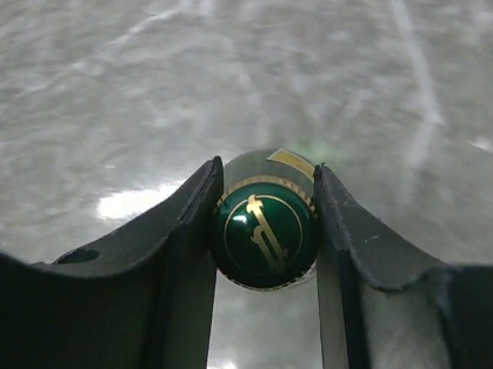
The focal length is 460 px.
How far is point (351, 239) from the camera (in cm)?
8.7
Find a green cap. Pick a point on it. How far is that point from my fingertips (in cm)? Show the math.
Where the fingertips would meet: at (271, 175), depth ≈ 14.9 cm
Green cap: at (264, 228), depth ≈ 9.2 cm
Ahead = object depth − fingertip depth = 9.2 − 14.9 = -5.7 cm
Right of the fingertips ≈ 0.1 cm
Down from the fingertips ≈ 0.4 cm
Total distance = √(ahead² + right² + down²) = √((-5.7)² + 0.1² + 0.4²) = 5.7 cm
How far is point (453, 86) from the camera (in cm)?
33.6
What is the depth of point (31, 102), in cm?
32.0
